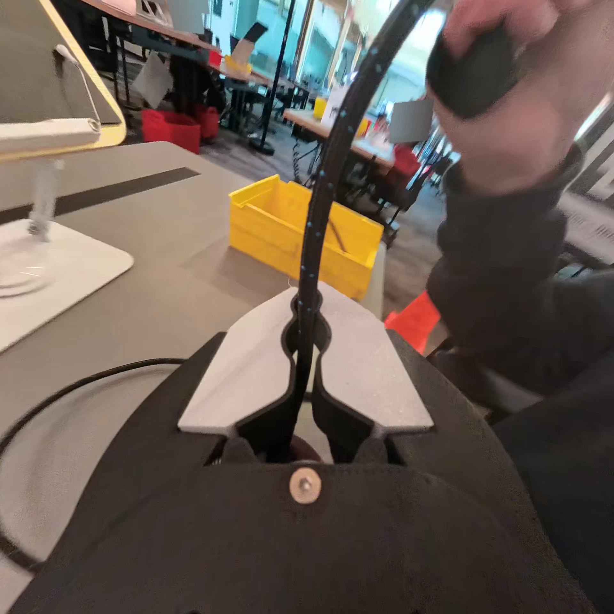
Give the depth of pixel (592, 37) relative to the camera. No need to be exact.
Roughly 14 cm
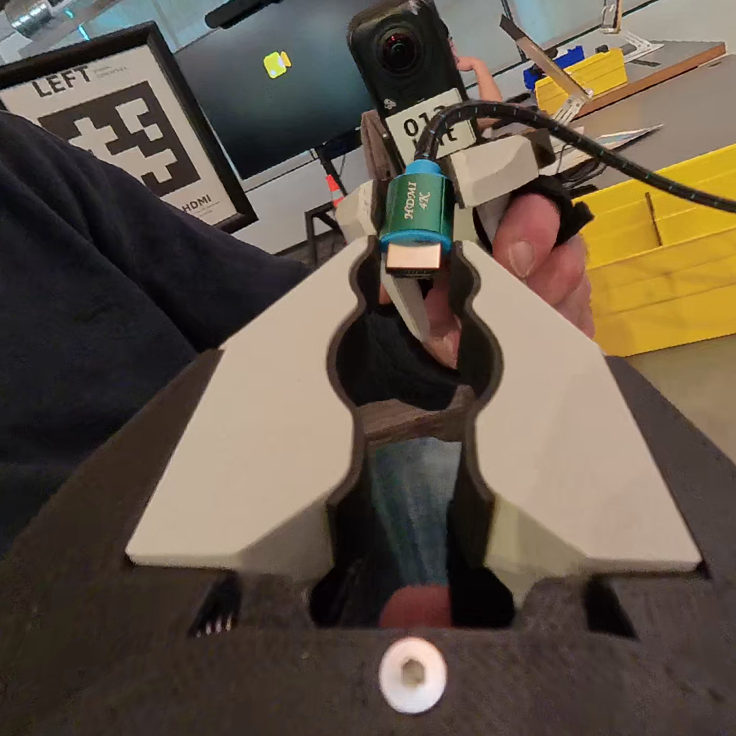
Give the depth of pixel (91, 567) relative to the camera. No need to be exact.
Roughly 7 cm
